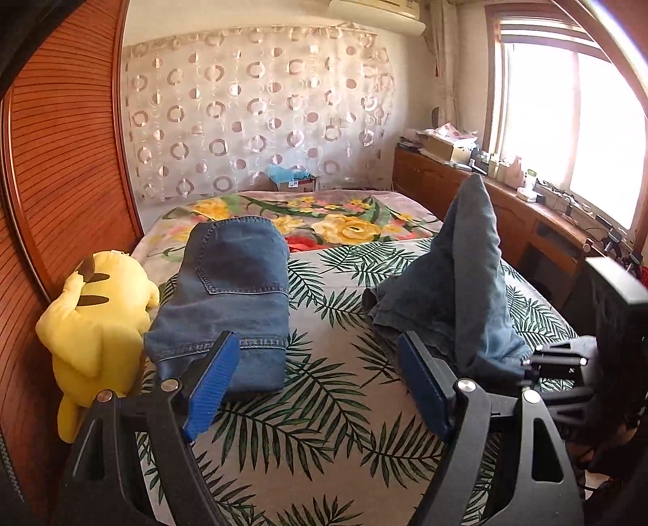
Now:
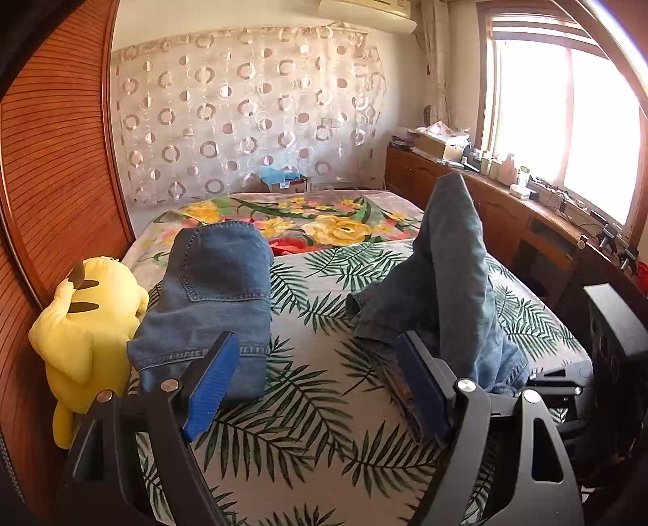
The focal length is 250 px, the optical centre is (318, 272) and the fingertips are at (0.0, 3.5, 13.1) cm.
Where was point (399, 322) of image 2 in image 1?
[416, 314]
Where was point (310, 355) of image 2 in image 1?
[327, 349]
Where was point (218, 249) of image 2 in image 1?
[235, 244]
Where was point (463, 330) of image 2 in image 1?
[478, 324]
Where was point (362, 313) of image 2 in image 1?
[381, 303]
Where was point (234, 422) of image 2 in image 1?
[252, 414]
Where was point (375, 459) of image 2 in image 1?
[392, 450]
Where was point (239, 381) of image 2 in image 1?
[258, 373]
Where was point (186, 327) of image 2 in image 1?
[204, 320]
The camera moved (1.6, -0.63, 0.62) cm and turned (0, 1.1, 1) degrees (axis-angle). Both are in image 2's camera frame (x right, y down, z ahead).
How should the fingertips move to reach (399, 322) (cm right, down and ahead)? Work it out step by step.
Match in image 1: (416, 314)
Lens distortion: too large to triangulate
Estimated depth ≈ 24.9 cm
Right of the camera ≈ 8.5 cm
Down from the camera ≈ 5.3 cm
From the fingertips = (right, down, depth) − fingertips = (8.5, 5.3, 24.9) − (0.0, 3.5, 13.1) = (8.5, 1.8, 11.8) cm
Is that point where the fingertips would close? no
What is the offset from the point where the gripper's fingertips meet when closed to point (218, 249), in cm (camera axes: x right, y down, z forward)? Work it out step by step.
Match in image 1: (235, 244)
Lens distortion: too large to triangulate
Estimated depth ≈ 31.4 cm
Right of the camera ≈ -13.3 cm
Down from the camera ≈ -3.0 cm
From the fingertips = (right, down, depth) − fingertips = (-13.3, -3.0, 31.4) − (0.0, 3.5, 13.1) = (-13.3, -6.5, 18.3) cm
Is that point where the fingertips would close? no
